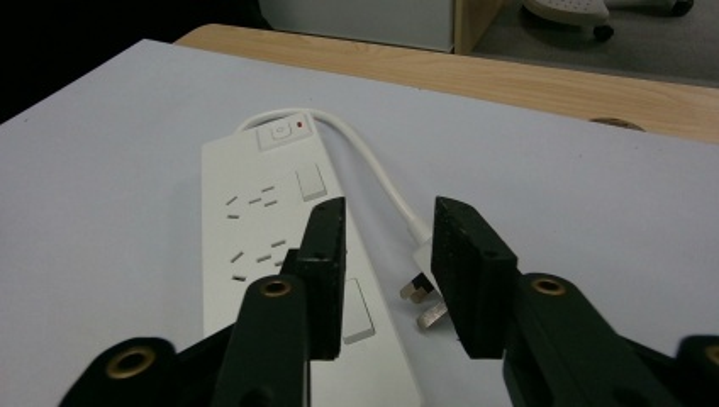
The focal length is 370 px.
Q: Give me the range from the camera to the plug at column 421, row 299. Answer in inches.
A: 7.3in
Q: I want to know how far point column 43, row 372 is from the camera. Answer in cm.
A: 19.8cm
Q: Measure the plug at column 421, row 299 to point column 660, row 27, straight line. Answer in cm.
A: 177.9cm
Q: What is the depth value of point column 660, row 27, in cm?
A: 138.0cm
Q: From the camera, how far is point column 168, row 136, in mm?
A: 326mm
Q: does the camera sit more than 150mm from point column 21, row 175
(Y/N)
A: Y
